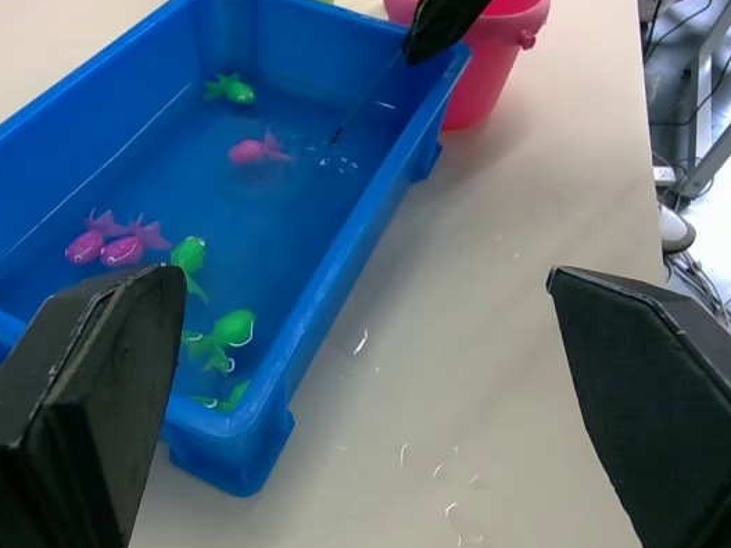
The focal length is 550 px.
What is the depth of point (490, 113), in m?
0.437
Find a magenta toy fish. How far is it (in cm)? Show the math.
Location: (128, 250)
Opposite edges: (100, 255), (160, 229)
Size in the image = √((160 − 100)² + (255 − 229)²) = 65 px
Physical size ≈ 3.6 cm
Distance = focal length × physical size ÷ size in the image = 550 × 3.6 ÷ 65 = 30.5 cm
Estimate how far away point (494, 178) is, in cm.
39.1
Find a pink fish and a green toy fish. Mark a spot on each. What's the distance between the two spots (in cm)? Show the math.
Pink fish: pixel (250, 151), depth ≈ 35.7 cm
Green toy fish: pixel (232, 332), depth ≈ 27.7 cm
Gap in the image plane ≈ 11.5 cm
Depth gap = 35.7 − 27.7 = 8.0 cm
Straight-line distance = √(gap in the image plane² + depth gap²) = √(11.5² + 8.0²) = 14.0 cm
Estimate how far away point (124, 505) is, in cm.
6.9
